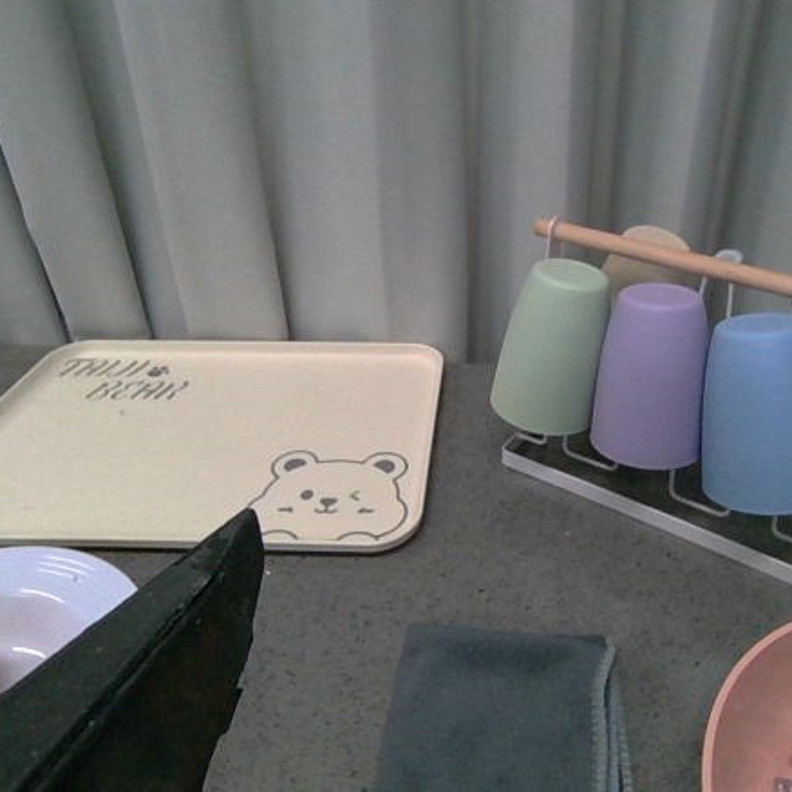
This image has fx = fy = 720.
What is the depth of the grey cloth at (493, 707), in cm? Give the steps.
True span ~ 12.1 cm
Edge pixels: (389, 707), (622, 707)
Span in pixels = 622 - 389 = 233 px
Depth = focal length * true span / span in pixels = 720 * 12.1 / 233 = 37.4 cm
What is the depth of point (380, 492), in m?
0.529
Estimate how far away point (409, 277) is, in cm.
66.9
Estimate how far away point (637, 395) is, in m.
0.450
